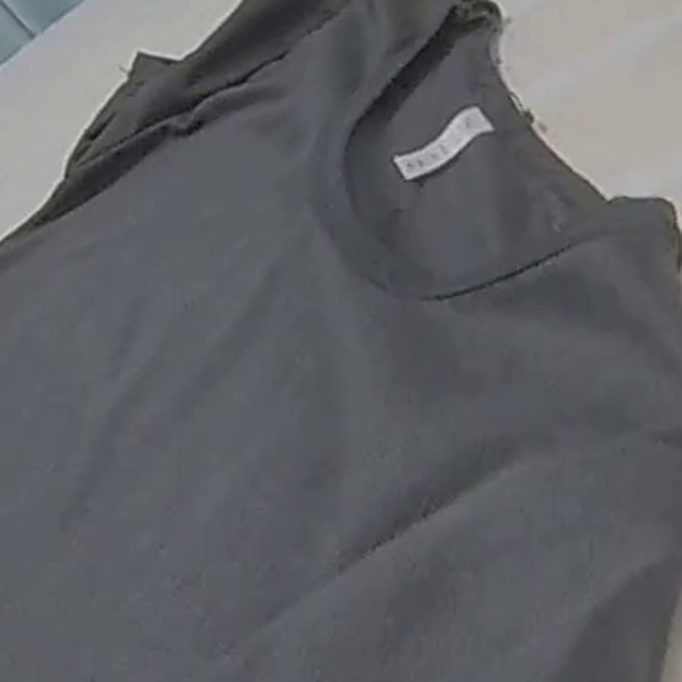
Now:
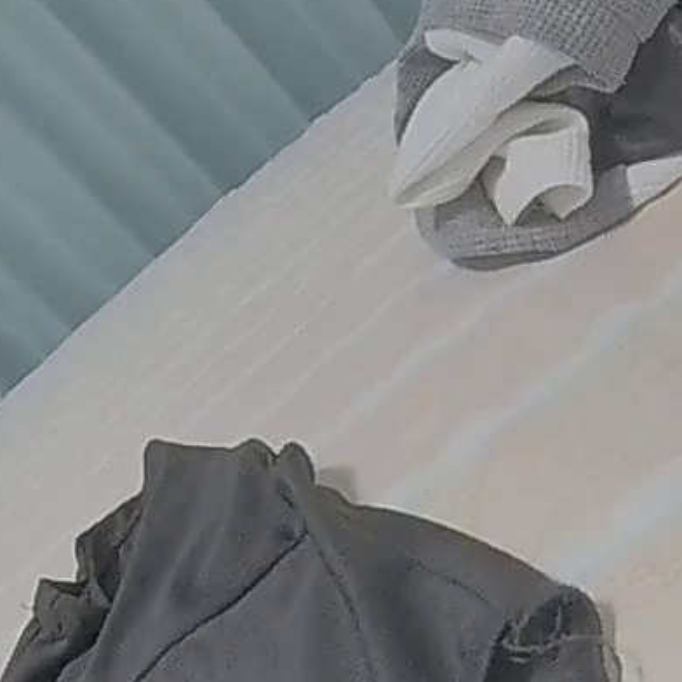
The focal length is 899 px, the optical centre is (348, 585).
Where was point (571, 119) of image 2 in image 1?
out of view
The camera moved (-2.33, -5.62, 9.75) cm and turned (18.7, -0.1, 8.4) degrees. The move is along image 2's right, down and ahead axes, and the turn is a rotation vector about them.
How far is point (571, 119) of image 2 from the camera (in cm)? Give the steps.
In image 1: out of view, so can't triangulate
Depth ≈ 30.0 cm
